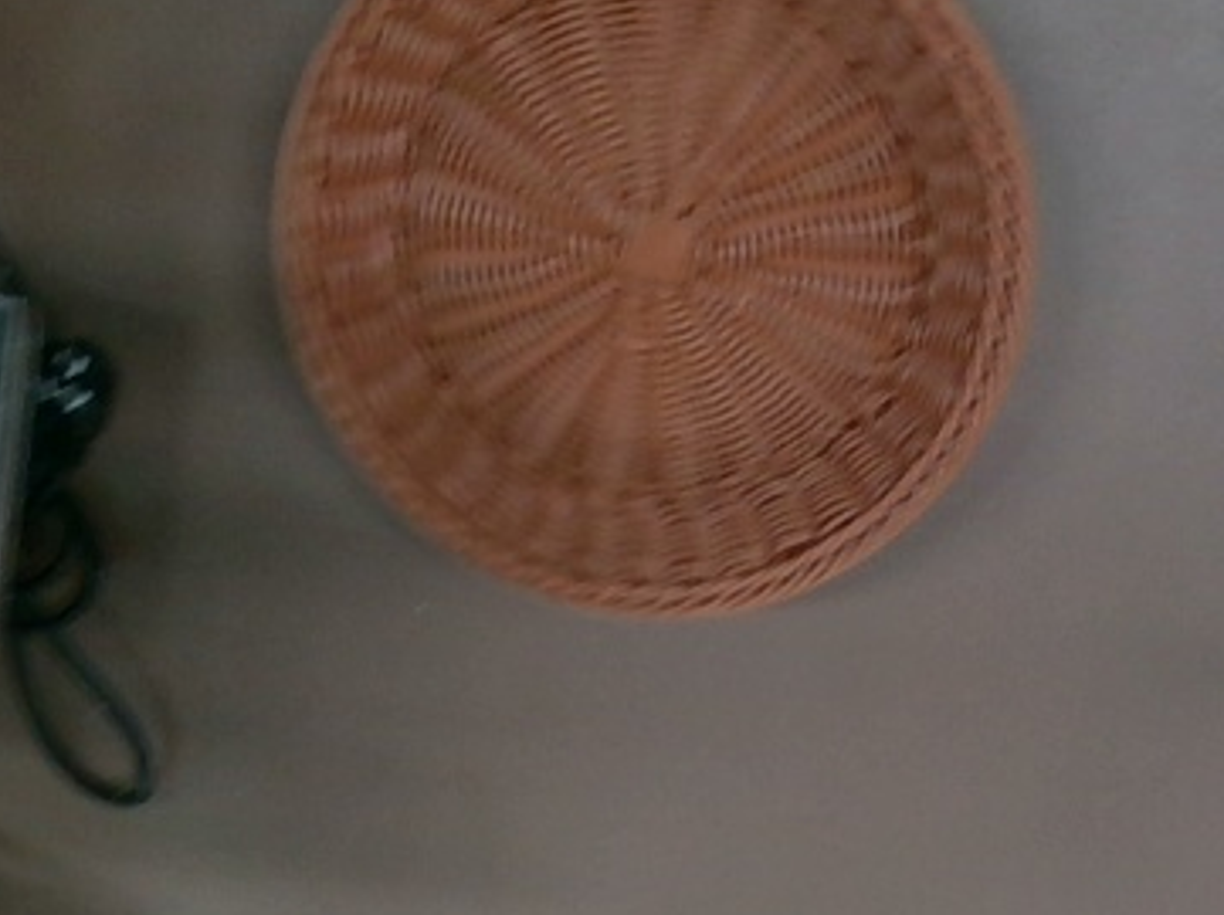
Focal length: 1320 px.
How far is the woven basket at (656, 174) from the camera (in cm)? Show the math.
Physical span ≈ 28.8 cm
Opposite edges: (279, 233), (1029, 233)
Span in the image = 1029 − 279 = 750 px
Distance from the camera = focal length × physical span ÷ span in the image = 1320 × 28.8 ÷ 750 = 50.7 cm
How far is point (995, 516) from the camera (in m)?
0.591
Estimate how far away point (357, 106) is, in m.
0.506
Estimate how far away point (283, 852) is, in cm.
65.3
